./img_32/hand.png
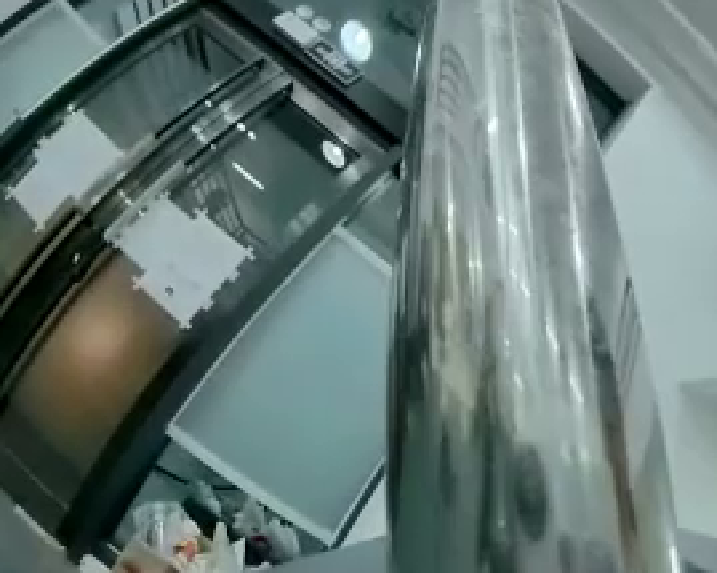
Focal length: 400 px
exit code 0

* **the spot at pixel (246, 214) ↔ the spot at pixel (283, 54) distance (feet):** 3
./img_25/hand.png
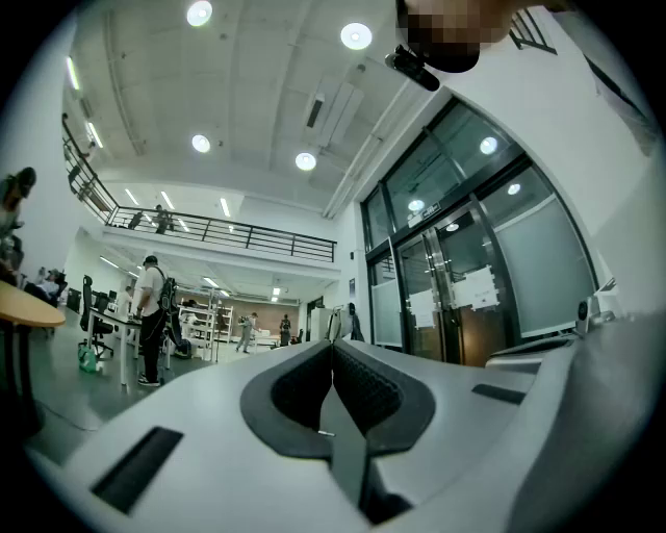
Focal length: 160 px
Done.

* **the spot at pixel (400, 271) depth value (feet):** 10
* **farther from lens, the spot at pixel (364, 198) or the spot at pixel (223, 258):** spot at pixel (364, 198)
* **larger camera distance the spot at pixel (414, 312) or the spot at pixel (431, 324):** spot at pixel (414, 312)
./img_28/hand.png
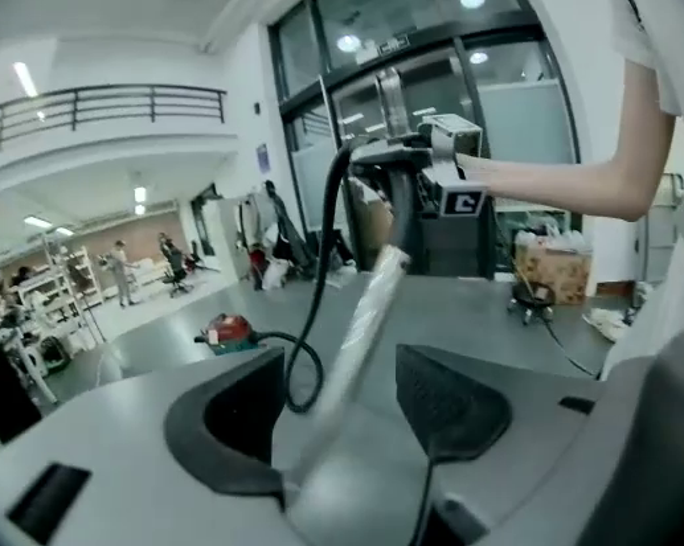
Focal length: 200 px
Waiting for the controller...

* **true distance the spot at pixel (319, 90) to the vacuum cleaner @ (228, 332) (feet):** 10
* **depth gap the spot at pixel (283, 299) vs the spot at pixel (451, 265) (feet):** 1
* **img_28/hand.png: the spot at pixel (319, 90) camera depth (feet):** 7
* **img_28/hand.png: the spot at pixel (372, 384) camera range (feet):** 4
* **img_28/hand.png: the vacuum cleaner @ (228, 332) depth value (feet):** 4
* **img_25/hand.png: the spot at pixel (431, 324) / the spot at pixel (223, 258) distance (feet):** 16
